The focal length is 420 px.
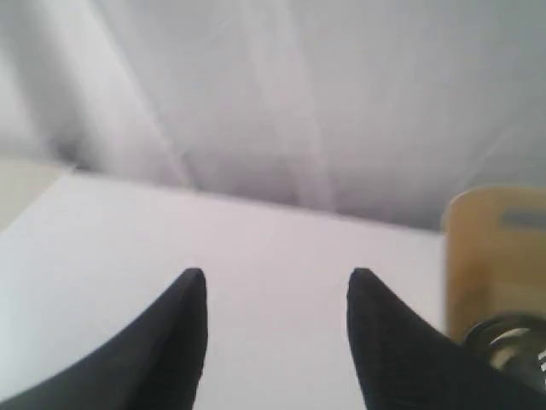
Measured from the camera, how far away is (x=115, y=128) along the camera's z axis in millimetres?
683

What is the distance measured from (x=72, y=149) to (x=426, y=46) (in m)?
0.619

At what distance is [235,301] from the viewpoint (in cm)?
48.7

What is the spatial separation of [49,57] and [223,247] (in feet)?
1.251

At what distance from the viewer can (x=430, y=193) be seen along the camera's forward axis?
22.53 inches

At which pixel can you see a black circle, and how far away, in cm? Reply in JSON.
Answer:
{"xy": [522, 323], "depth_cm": 38.2}

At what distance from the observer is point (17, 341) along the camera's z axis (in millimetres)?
487

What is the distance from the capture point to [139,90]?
61.0cm

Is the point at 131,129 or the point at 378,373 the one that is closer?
the point at 378,373

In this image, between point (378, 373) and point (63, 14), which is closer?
point (378, 373)

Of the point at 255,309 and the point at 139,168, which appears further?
the point at 139,168

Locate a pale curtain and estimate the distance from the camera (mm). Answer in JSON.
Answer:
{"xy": [299, 84], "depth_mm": 515}

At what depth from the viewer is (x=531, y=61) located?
40.7 centimetres

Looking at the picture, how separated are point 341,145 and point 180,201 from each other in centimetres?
24.9

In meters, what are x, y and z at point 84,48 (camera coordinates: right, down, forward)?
(-0.258, -0.190, 0.584)

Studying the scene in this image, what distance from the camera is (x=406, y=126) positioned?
51.1cm

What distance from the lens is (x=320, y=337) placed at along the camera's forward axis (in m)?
0.442

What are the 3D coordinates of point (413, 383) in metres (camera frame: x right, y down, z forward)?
(0.023, 0.033, 0.070)

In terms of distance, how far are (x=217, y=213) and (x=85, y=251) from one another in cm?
18.5
